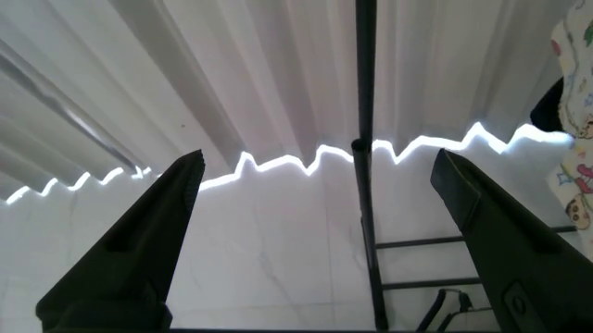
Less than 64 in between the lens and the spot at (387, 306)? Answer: yes
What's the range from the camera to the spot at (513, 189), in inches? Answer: 44
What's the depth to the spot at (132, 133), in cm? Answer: 121
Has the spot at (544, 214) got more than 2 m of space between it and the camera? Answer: no
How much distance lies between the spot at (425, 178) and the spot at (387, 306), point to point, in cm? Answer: 50
